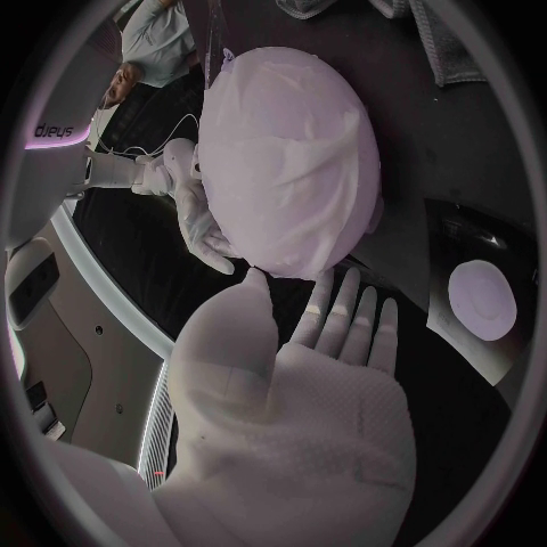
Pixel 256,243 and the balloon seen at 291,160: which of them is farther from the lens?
pixel 256,243
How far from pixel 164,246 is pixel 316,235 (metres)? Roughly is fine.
roughly 1.25 meters
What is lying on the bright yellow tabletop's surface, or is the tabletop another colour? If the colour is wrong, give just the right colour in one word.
Black
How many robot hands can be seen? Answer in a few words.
Two robot hands
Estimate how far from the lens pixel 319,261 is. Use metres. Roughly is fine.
roughly 0.11 meters
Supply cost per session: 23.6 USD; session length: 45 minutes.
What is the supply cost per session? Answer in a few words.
23.6 USD
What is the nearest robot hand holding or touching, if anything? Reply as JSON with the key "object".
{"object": "balloon"}
